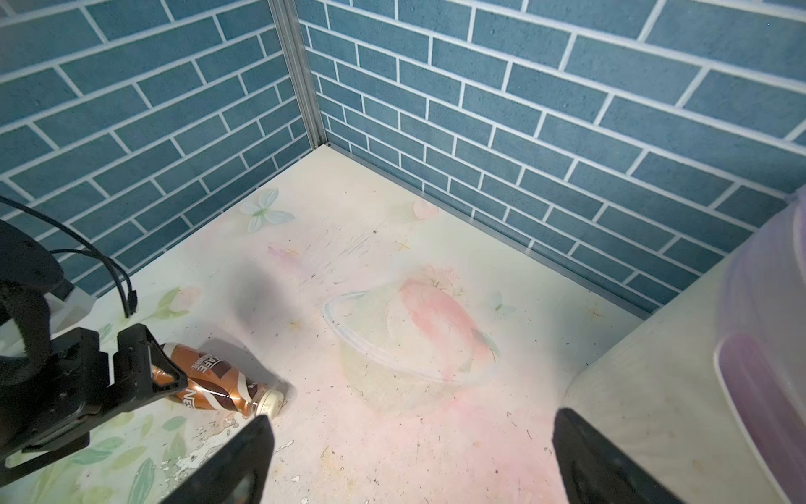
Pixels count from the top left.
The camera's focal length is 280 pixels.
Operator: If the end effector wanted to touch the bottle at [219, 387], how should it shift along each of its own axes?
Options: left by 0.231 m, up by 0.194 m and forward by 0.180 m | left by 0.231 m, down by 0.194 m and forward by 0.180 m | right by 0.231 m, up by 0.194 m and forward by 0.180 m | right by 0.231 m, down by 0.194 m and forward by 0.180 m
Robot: left by 0.231 m, down by 0.194 m and forward by 0.180 m
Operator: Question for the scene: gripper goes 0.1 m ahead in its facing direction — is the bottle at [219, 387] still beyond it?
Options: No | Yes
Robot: Yes
